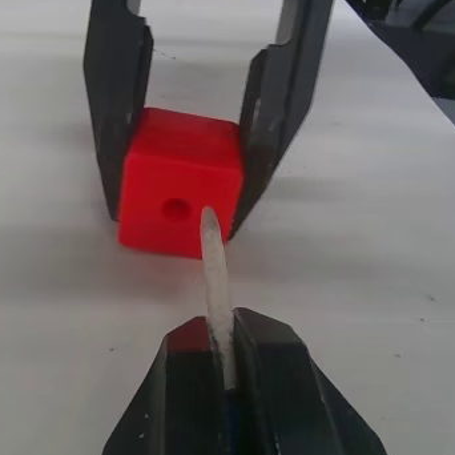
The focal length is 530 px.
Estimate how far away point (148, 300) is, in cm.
12.0
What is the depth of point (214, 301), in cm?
9.3
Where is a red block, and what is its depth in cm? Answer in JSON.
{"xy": [182, 169], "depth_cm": 11.7}
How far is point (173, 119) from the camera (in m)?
0.131
